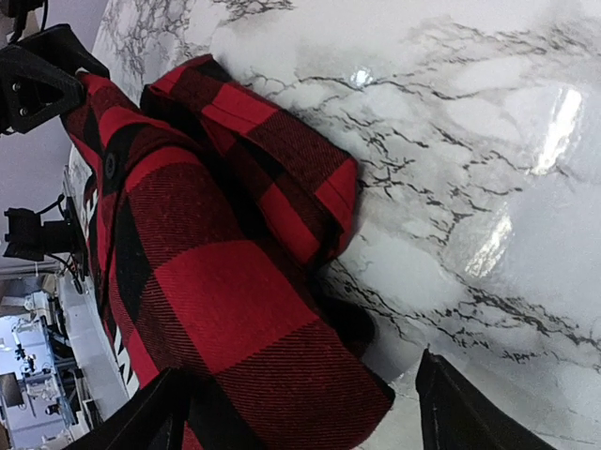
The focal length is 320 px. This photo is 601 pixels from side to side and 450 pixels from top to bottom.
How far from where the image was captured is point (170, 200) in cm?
11.6

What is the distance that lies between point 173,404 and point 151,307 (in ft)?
0.13

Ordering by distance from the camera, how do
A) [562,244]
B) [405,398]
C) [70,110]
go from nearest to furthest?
1. [562,244]
2. [405,398]
3. [70,110]

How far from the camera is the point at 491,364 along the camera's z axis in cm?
9.4

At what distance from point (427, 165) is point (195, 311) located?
96 mm

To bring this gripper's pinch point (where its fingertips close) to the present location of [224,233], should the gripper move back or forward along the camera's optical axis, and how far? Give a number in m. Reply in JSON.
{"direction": "forward", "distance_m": 0.021}

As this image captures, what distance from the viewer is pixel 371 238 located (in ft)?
0.42

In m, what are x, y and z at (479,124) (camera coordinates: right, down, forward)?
(0.065, -0.034, 0.096)

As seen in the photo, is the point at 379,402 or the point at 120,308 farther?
the point at 120,308

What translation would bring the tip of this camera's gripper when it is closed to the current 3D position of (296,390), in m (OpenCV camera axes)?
(0.000, -0.001, -0.005)

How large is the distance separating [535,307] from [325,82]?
126mm

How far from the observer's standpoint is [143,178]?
0.395 feet

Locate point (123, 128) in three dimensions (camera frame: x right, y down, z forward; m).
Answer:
(-0.081, -0.045, 0.137)

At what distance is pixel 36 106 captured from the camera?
0.18 meters

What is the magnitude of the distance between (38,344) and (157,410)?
12.876ft

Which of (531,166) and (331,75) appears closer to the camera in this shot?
(531,166)

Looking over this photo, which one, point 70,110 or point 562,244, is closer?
point 562,244

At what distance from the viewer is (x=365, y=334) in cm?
12.2

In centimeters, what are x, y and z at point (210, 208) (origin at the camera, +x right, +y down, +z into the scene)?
(-3.0, -0.5, 11.7)

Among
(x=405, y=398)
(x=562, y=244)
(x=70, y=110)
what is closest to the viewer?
(x=562, y=244)

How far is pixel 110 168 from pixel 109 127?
25 mm

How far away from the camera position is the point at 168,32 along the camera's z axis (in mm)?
247

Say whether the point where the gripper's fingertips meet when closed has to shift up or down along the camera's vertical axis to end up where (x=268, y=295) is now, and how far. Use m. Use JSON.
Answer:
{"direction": "up", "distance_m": 0.028}

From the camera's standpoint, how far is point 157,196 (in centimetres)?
11.6

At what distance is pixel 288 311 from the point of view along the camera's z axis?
0.10m

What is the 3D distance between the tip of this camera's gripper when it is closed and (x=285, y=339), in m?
0.02

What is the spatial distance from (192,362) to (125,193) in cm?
7.5
